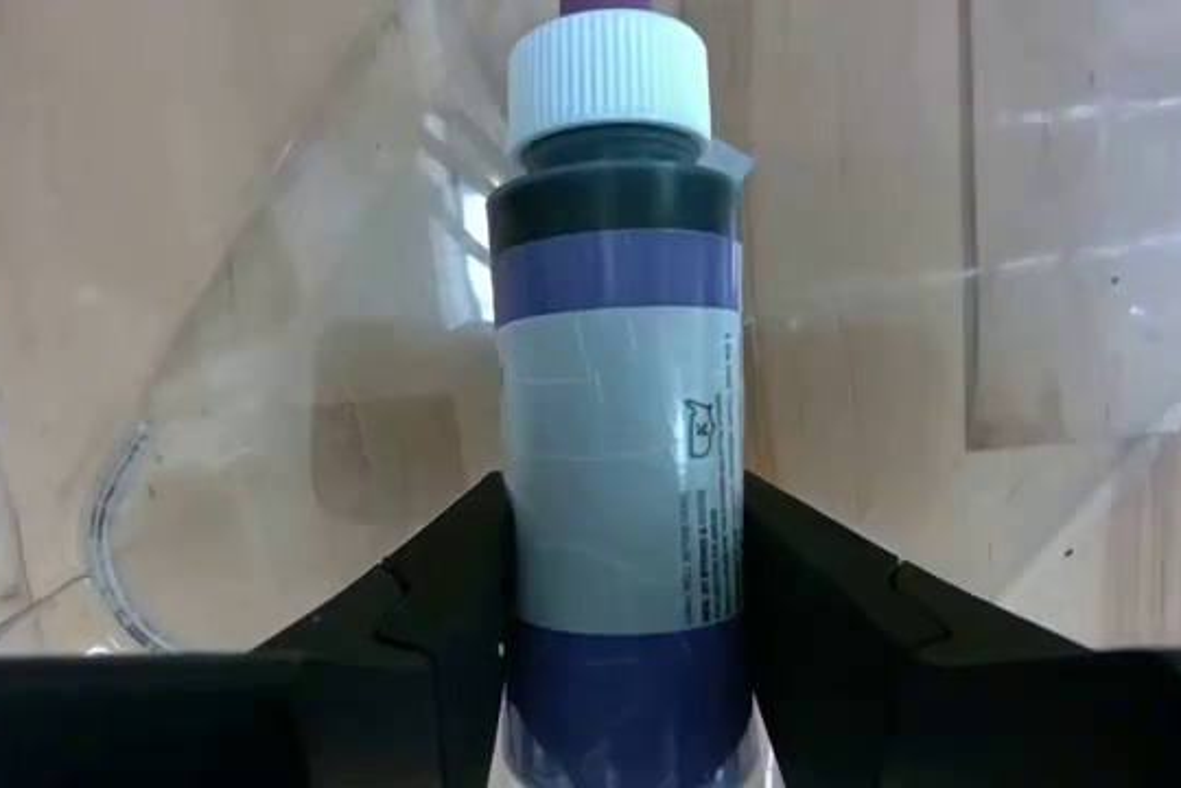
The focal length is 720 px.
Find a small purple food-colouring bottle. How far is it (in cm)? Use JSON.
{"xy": [615, 349], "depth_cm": 8.6}
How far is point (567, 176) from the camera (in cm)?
8.7
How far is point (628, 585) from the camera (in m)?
0.086
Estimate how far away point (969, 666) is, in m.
0.055
